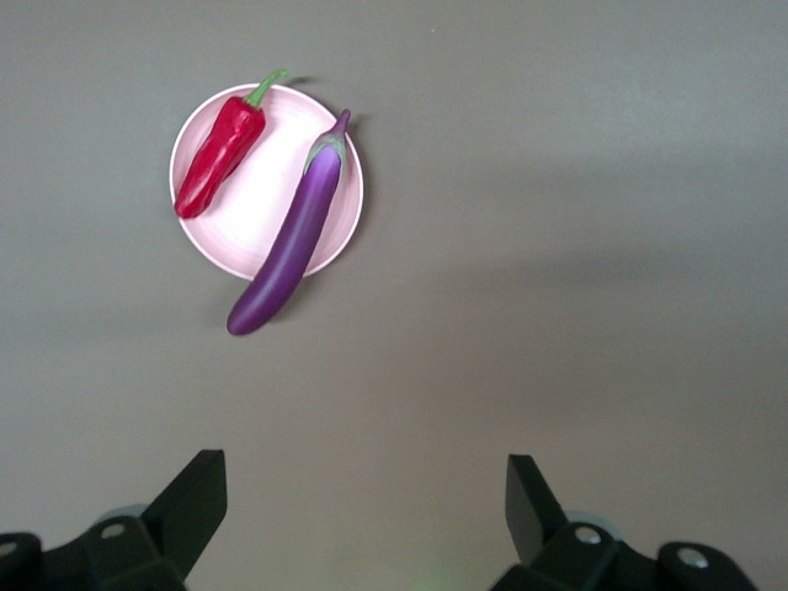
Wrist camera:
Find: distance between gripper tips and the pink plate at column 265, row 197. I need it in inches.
16.0
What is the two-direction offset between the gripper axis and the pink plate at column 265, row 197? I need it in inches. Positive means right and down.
(-5.2, -5.6)
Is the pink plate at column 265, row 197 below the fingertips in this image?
no
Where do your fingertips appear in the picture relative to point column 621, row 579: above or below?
above
